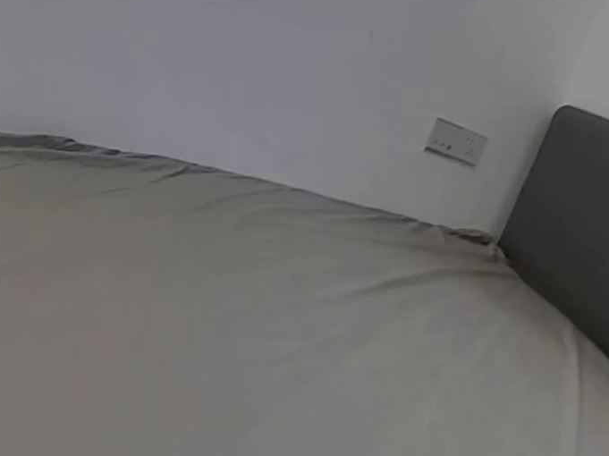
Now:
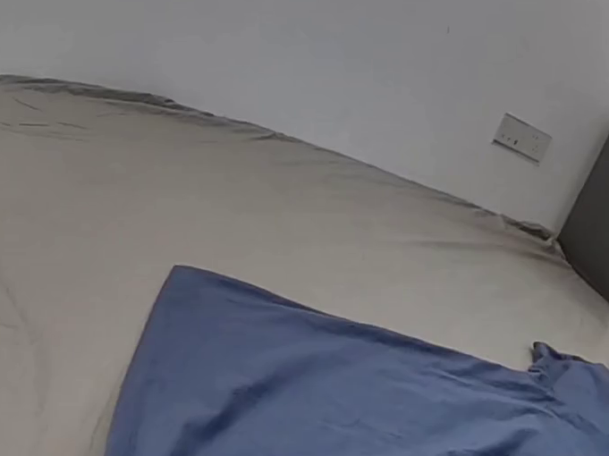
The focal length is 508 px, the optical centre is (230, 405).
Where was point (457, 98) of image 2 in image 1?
[384, 107]
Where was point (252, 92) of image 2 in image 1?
[159, 122]
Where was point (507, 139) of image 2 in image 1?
[440, 146]
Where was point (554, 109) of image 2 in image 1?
[488, 108]
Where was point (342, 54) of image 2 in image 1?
[255, 71]
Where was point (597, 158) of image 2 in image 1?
[537, 154]
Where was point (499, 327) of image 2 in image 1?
[460, 388]
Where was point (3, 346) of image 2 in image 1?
out of view
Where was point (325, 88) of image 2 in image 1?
[238, 110]
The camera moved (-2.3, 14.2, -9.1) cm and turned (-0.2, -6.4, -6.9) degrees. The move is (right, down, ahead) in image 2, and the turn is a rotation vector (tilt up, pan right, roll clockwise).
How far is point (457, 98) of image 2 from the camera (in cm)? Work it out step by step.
Same point in image 1: (384, 107)
Lens distortion: too large to triangulate
Estimated depth: about 115.4 cm
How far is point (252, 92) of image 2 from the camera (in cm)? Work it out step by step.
Same point in image 1: (159, 122)
Lens distortion: too large to triangulate
Estimated depth: about 119.9 cm
